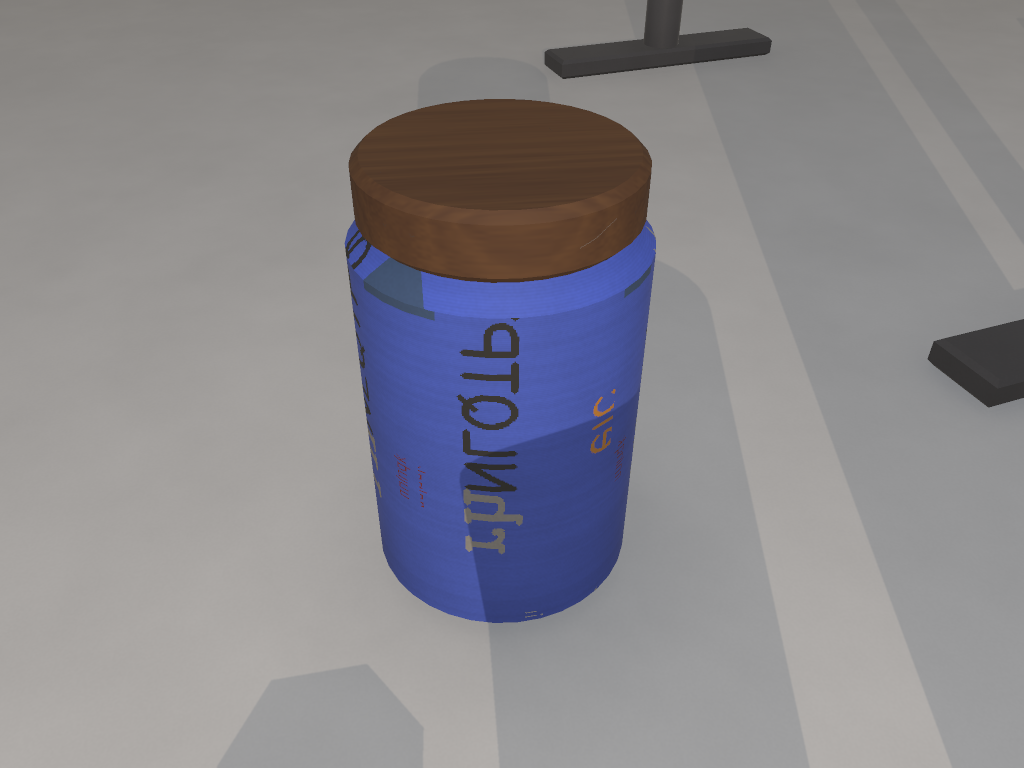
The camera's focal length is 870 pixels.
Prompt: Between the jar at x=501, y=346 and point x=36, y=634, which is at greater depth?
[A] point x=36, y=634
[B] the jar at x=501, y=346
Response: A

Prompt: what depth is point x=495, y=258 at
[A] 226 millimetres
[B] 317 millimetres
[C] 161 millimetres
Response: C

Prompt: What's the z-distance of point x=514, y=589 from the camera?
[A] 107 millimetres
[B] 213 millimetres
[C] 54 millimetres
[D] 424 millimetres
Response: B

